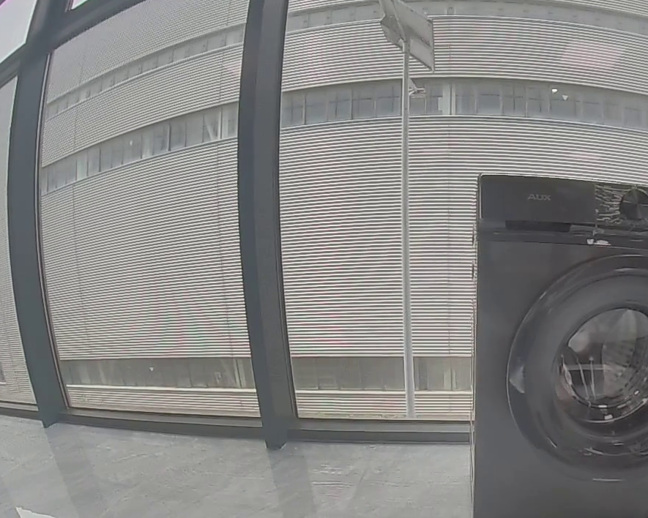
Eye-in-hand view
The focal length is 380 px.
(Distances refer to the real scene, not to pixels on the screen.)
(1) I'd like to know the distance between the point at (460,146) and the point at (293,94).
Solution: As the crow flies, the point at (460,146) to the point at (293,94) is 0.66 m.
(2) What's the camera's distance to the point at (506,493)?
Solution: The point at (506,493) lies at roughly 0.63 m from the camera.
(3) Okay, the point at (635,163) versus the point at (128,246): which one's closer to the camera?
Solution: Of the point at (635,163) and the point at (128,246), the shallower in depth is the point at (635,163).
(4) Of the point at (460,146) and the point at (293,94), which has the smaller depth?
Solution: Of the point at (460,146) and the point at (293,94), the one in front from the camera's view is the point at (460,146).
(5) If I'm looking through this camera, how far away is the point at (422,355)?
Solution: The camera's distance to the point at (422,355) comes out to 1.34 m.
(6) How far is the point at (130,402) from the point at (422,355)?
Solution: The distance separating the point at (130,402) and the point at (422,355) is roughly 1.47 m.
